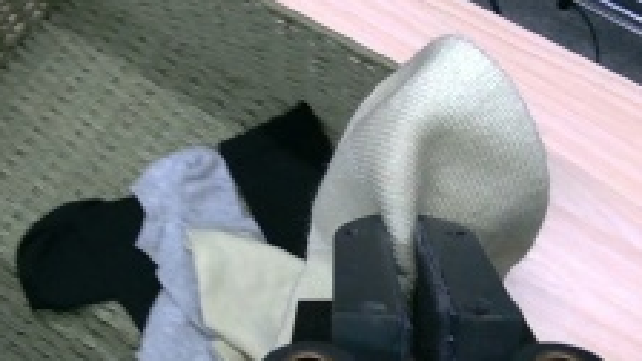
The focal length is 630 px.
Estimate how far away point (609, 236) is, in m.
0.443
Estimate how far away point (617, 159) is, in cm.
45.9
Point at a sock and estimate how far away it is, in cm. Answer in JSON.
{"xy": [81, 265], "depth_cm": 41.6}
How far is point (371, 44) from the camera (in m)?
0.482
